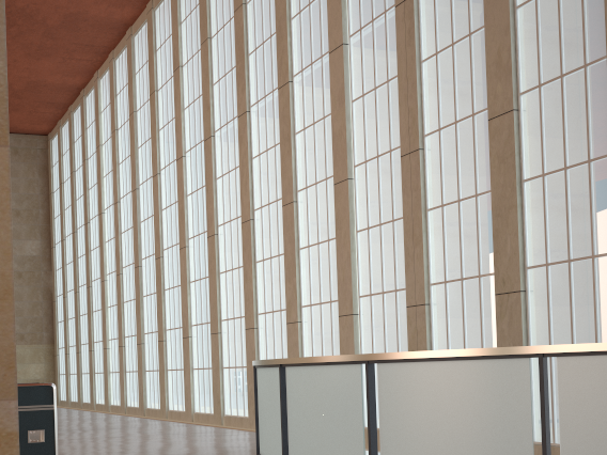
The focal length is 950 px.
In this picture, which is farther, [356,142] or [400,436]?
[356,142]

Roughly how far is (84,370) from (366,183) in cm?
3319

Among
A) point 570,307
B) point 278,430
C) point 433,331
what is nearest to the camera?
point 278,430

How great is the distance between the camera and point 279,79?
28947mm

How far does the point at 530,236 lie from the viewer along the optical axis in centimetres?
1848

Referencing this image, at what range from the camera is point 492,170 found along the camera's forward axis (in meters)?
19.4

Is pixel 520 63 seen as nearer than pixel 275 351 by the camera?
Yes

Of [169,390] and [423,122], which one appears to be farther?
[169,390]

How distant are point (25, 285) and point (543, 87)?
4778 centimetres

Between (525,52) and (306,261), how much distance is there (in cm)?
1024

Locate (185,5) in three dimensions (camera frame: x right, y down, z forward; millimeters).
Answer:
(-4543, -8390, 37396)

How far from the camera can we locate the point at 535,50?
735 inches

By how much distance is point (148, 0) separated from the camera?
41.3 m

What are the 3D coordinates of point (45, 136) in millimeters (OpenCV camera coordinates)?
(-16769, -5909, 61937)

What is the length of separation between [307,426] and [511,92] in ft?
30.0

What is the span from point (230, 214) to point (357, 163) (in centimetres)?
890

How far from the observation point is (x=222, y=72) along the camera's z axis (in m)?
33.7

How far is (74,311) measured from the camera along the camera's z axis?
5551 cm

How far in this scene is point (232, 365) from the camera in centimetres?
3228

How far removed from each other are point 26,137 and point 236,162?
33.2 metres

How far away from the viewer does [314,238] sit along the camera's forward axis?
26.8 meters

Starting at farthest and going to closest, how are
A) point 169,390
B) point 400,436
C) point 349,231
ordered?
point 169,390 → point 349,231 → point 400,436

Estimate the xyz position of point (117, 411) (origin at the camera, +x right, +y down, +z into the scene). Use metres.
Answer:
(-9.28, 9.11, 45.98)
